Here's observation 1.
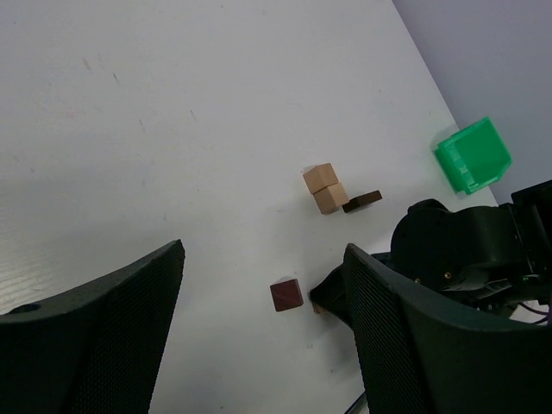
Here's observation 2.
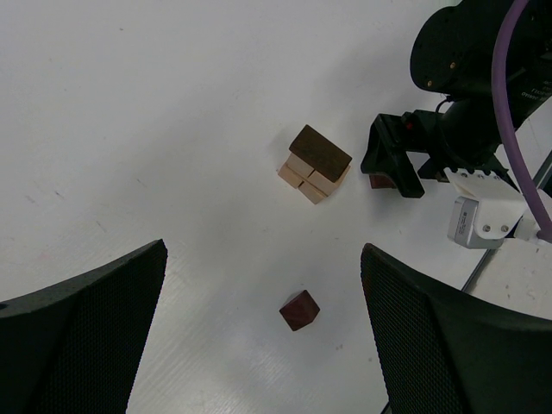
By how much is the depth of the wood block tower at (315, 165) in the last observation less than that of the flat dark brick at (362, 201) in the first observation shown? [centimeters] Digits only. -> 12.8
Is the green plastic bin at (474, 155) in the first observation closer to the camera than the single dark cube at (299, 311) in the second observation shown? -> No.
